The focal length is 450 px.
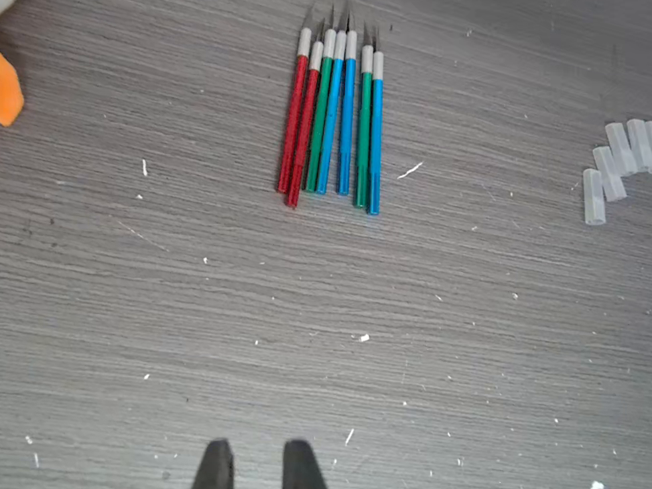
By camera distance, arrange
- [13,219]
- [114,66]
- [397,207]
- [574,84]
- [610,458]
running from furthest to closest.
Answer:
1. [574,84]
2. [610,458]
3. [397,207]
4. [114,66]
5. [13,219]

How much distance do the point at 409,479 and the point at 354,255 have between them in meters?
0.136

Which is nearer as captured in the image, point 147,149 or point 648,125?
point 147,149

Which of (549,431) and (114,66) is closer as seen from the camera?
(114,66)

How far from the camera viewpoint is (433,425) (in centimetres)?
31.6

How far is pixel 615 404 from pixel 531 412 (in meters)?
0.070

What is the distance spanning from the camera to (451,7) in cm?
37.3

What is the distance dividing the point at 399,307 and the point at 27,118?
265 millimetres

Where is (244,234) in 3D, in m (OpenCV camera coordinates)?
(-0.054, -0.007, 0.287)

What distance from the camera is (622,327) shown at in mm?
381

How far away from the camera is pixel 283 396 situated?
283mm

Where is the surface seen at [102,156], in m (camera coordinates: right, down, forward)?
(-0.140, -0.052, 0.261)

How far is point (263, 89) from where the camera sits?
0.306m

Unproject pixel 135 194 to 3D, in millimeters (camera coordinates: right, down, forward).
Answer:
(-120, -30, 265)

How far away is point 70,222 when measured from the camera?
0.818 ft

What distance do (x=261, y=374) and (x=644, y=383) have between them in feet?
0.946

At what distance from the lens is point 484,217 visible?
1.159 ft

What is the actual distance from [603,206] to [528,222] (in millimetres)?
61

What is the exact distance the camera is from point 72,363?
9.50 inches

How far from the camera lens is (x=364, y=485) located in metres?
0.294

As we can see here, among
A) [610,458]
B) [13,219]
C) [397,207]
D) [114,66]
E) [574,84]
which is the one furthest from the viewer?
[574,84]

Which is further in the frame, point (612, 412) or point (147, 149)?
point (612, 412)

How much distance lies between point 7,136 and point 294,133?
18.2 cm
